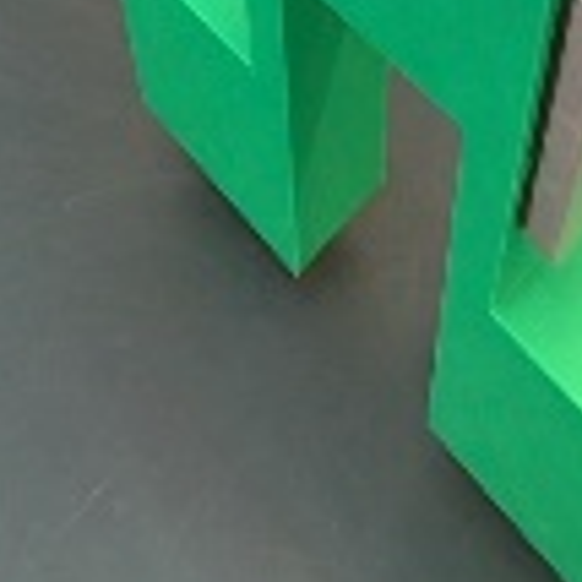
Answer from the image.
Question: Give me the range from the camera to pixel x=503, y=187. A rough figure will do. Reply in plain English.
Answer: The camera is 133 mm from pixel x=503, y=187.

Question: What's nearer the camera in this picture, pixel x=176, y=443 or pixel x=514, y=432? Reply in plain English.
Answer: Closer: pixel x=514, y=432

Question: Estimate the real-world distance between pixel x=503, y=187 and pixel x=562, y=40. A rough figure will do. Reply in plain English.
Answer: Straight line: 22 mm.

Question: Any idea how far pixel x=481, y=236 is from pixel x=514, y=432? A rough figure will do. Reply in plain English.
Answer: Around 38 mm, point to point.

